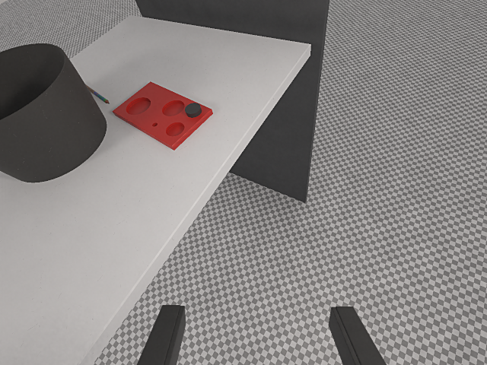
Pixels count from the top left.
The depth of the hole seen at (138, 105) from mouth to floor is 1.0 centimeters.
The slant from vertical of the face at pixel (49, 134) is 5 deg.
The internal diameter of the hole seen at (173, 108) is 4.6 centimeters.
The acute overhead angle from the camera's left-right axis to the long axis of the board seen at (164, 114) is 38 deg.
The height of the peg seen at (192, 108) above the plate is 1.0 centimeters.
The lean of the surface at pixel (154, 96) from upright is 90 deg.
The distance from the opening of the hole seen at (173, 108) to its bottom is 0.9 centimeters.
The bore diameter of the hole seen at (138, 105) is 5.3 centimeters.
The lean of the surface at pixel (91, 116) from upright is 6 deg.
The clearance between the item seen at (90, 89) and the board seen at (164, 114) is 3.8 centimeters.
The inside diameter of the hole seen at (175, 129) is 3.6 centimeters.
